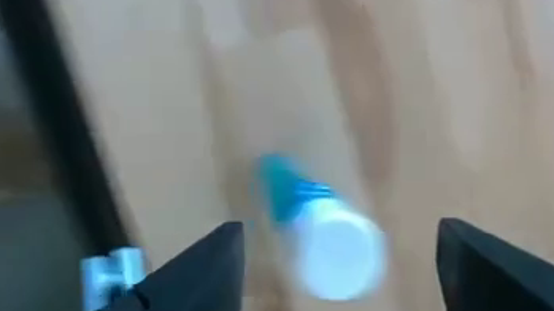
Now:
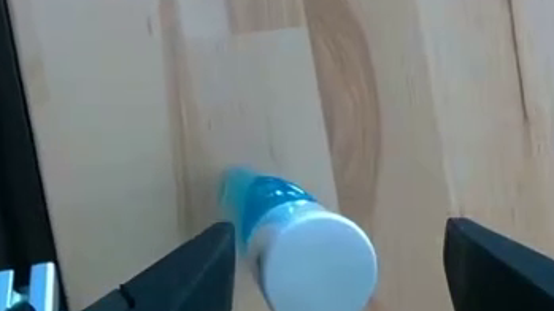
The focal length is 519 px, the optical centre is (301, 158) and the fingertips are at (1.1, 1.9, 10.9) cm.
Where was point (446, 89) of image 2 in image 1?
[448, 62]
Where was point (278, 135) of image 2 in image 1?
[302, 123]
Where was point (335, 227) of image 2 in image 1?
[345, 228]
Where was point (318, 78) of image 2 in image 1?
[331, 71]
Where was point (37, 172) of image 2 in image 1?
[104, 181]
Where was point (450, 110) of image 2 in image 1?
[453, 81]
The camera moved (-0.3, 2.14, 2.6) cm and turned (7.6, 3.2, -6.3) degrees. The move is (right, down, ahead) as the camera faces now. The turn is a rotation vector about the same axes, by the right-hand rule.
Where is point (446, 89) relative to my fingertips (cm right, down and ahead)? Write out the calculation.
Same point in image 1: (448, 62)
Lens distortion: small
Without the rotation = (448, 62) rotated by (-7.6, -3.2, 6.3) degrees = (421, 147)
Shift in y = 147 - 89 = 58 px
Pixels from centre = 147 - 158 = -11 px
Depth = (focal length * move down - pixels from centre * move ahead) / shift = (519 * 2.14 - (-11) * 2.6) / 58 = (1110.66 - (-28.6)) / 58 = 1139.26 / 58 = 19.6 cm
Right of the camera = (x - centre x) * depth / focal length = (446 - 301) * 19.6 / 519 = 5.5 cm
Down from the camera = (y - centre y) * depth / focal length = (89 - 158) * 19.6 / 519 = -2.6 cm
Offset = (right, down, depth) - fingertips = (5.5, -2.6, 19.6) - (1.1, 1.9, 10.9) = (4.4, -4.5, 8.7) cm
Between the fingers? no
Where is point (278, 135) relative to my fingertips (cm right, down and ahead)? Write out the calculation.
Same point in image 1: (302, 123)
Lens distortion: small
Without the rotation = (302, 123) rotated by (-7.6, -3.2, 6.3) degrees = (273, 191)
Shift in y = 191 - 135 = 56 px
Pixels from centre = 191 - 158 = 33 px
Depth = (focal length * move down - pixels from centre * move ahead) / shift = (519 * 2.14 - 33 * 2.6) / 56 = (1110.66 - 85.8) / 56 = 1024.86 / 56 = 18.3 cm
Right of the camera = (x - centre x) * depth / focal length = (278 - 301) * 18.3 / 519 = -0.8 cm
Down from the camera = (y - centre y) * depth / focal length = (135 - 158) * 18.3 / 519 = -0.8 cm
Offset = (right, down, depth) - fingertips = (-0.8, -0.8, 18.3) - (1.1, 1.9, 10.9) = (-1.9, -2.7, 7.4) cm
Between the fingers? no
